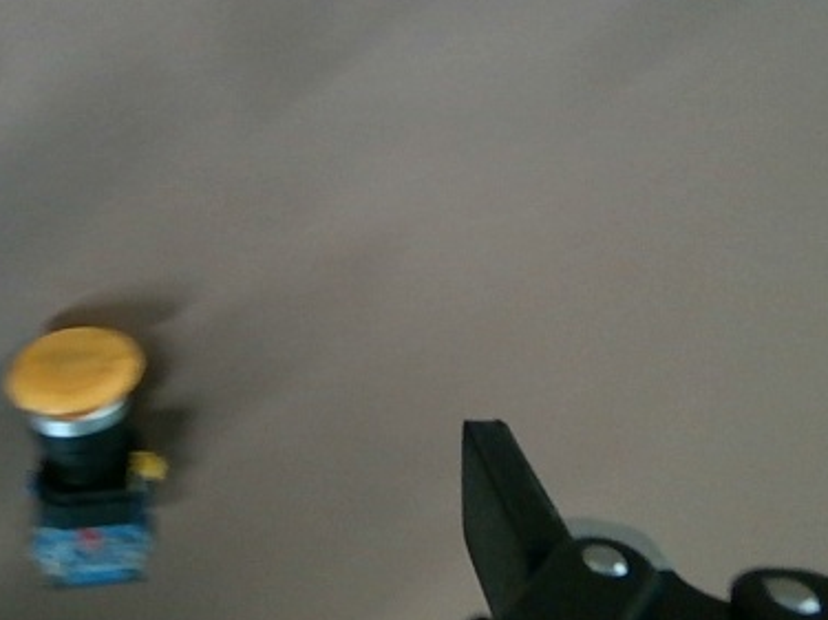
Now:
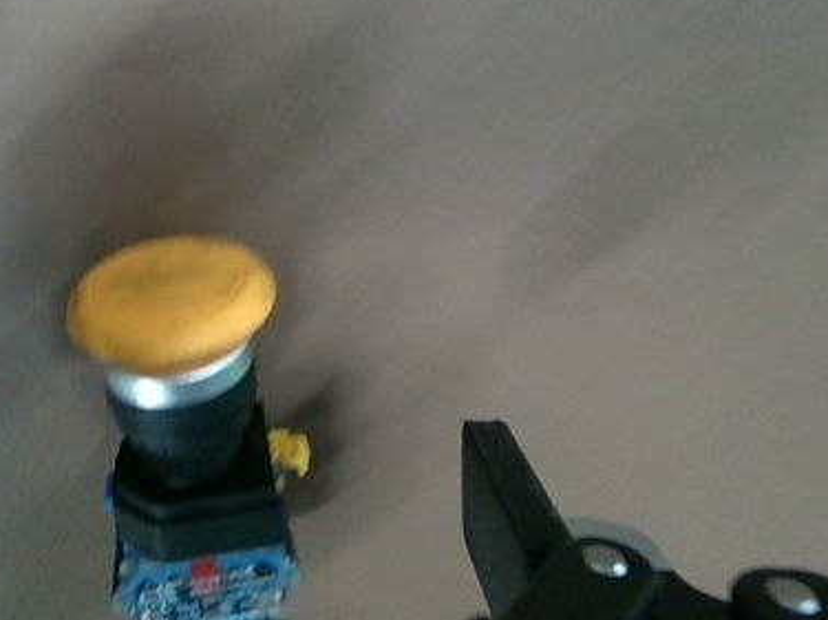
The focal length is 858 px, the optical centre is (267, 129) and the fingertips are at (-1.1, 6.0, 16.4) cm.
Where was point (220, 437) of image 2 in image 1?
[104, 455]
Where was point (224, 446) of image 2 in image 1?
[106, 461]
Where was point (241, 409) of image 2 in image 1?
[119, 438]
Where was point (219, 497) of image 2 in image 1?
[101, 492]
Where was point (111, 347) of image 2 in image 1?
[31, 401]
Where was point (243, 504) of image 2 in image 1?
[116, 497]
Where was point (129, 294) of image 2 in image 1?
[47, 367]
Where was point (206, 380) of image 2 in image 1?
[94, 421]
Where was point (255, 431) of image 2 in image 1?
[126, 452]
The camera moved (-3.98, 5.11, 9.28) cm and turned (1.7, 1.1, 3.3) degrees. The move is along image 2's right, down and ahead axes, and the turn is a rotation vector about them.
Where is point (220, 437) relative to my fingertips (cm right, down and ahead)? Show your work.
Same point in image 1: (104, 455)
Lens distortion: small
Without the rotation = (104, 455) rotated by (-1.7, -1.1, -3.3) degrees = (105, 495)
Parallax in x = 105 - 220 = -115 px
Pixels from centre = 105 - 267 = -162 px
Depth = (focal length × move right - pixels from centre × move ahead) / parallax = (858 × (-3.98) - (-162) × 9.28) / (-115) = (-3414.84 - (-1503.36)) / (-115) = -1911.48 / (-115) = 16.6 cm
Right of the camera = (x - centre x) × depth / focal length = (220 - 267) × 16.6 / 858 = -0.9 cm
Down from the camera = (y - centre y) × depth / focal length = (437 - 129) × 16.6 / 858 = 6.0 cm
From the fingertips = (right, down, depth) - fingertips = (-0.9, 6.0, 16.6) - (-1.1, 6.0, 16.4) = (0.2, 0.0, 0.2) cm
If I closed now, would that point be between the fingertips? yes
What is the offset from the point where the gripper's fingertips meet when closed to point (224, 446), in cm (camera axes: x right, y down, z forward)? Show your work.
Same point in image 1: (106, 461)
Lens distortion: small
Without the rotation = (106, 461) rotated by (-1.7, -1.1, -3.3) degrees = (107, 501)
Parallax in x = 107 - 224 = -117 px
Pixels from centre = 107 - 267 = -160 px
Depth = (focal length × move right - pixels from centre × move ahead) / parallax = (858 × (-3.98) - (-160) × 9.28) / (-117) = (-3414.84 - (-1484.8)) / (-117) = -1930.04 / (-117) = 16.5 cm
Right of the camera = (x - centre x) × depth / focal length = (224 - 267) × 16.5 / 858 = -0.8 cm
Down from the camera = (y - centre y) × depth / focal length = (446 - 129) × 16.5 / 858 = 6.1 cm
From the fingertips = (right, down, depth) - fingertips = (-0.8, 6.1, 16.5) - (-1.1, 6.0, 16.4) = (0.3, 0.1, 0.1) cm
If I closed now, would that point be between the fingertips? yes
